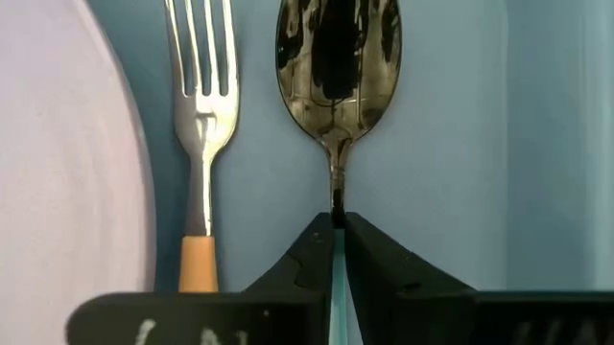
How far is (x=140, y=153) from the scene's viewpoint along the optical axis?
0.291 feet

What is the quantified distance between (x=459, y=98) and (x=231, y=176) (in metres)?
0.090

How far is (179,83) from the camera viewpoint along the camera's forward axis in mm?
115

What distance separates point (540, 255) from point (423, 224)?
1.51 inches

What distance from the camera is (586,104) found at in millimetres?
96

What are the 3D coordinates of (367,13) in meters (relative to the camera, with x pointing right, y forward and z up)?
(0.019, 0.100, 0.052)

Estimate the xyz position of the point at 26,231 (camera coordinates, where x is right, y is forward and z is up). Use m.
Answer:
(-0.098, 0.106, -0.019)

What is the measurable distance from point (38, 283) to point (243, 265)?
0.067 metres

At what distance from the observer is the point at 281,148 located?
116mm

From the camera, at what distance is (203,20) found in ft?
0.380

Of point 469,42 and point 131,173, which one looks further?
point 469,42

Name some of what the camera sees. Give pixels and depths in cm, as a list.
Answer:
- spoon (338, 57): 10.3 cm
- orange-handled fork (202, 115): 11.3 cm

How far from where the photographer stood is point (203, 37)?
0.116 meters

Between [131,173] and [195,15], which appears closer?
[131,173]

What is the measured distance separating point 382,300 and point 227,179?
73mm

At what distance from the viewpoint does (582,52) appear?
9.6cm

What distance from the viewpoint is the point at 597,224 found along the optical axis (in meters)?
0.095
